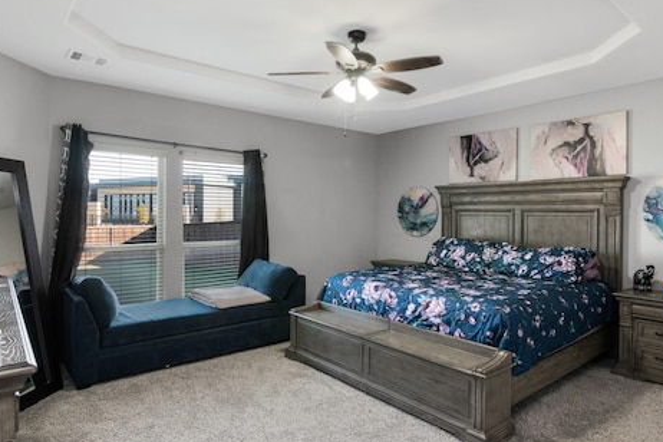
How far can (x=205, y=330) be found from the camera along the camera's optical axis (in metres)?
3.88

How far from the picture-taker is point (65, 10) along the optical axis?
2.60 metres

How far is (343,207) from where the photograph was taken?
19.7 feet

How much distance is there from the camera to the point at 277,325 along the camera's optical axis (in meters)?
4.33

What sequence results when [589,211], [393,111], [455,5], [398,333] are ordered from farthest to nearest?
1. [393,111]
2. [589,211]
3. [398,333]
4. [455,5]

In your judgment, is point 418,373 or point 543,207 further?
point 543,207

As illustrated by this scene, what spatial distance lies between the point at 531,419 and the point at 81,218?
3821 millimetres

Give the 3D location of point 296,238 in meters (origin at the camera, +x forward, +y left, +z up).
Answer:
(5.49, 0.44, -0.22)

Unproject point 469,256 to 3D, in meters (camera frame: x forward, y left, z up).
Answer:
(4.71, -1.48, -0.37)

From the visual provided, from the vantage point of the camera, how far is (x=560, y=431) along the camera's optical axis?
2.65 metres

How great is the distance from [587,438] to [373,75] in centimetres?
301

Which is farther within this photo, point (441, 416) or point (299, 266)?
point (299, 266)

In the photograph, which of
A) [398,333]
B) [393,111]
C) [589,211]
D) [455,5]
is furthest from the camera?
[393,111]

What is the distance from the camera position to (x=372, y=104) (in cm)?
484

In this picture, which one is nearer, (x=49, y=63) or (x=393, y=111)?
(x=49, y=63)

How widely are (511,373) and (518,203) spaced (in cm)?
250

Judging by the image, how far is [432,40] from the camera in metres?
3.23

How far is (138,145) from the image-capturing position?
429 cm

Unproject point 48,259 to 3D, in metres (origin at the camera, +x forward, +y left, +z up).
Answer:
(3.80, 2.43, -0.32)

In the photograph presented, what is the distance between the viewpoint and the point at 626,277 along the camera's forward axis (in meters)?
3.99

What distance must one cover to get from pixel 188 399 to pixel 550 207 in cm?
377

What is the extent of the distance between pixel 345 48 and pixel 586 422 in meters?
2.76

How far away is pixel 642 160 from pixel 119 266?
4916 mm
